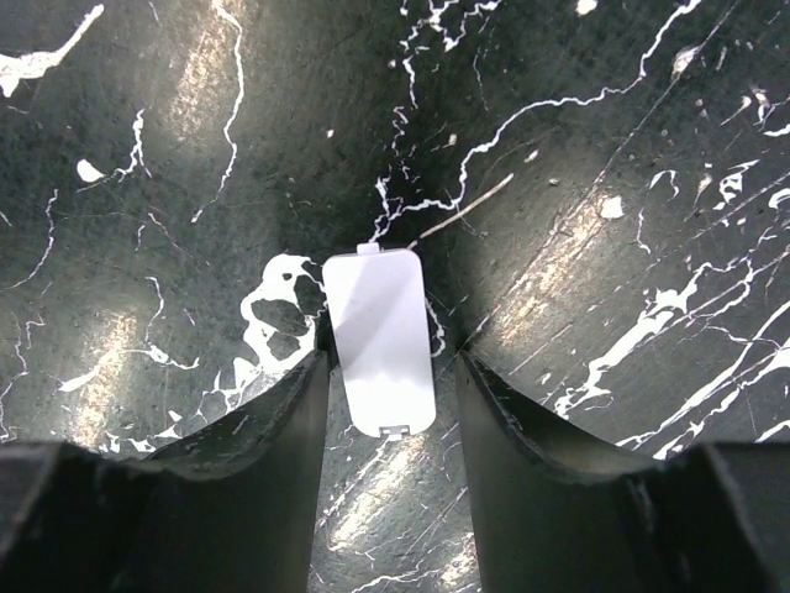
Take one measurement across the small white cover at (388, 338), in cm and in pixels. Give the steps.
Actual span ≈ 2.7 cm
Edge pixels: (336, 346), (429, 333)
Span in the image = √((429 − 336)² + (346 − 333)²) = 94 px
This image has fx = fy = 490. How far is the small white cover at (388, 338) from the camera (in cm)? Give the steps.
Depth = focal length × actual span ÷ span in the image = 490 × 2.7 ÷ 94 = 14.1 cm
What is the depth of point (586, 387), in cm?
15.6
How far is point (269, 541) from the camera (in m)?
0.077
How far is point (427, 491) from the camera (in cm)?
18.1
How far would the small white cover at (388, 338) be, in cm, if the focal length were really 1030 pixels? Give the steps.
Depth = focal length × actual span ÷ span in the image = 1030 × 2.7 ÷ 94 = 29.6 cm
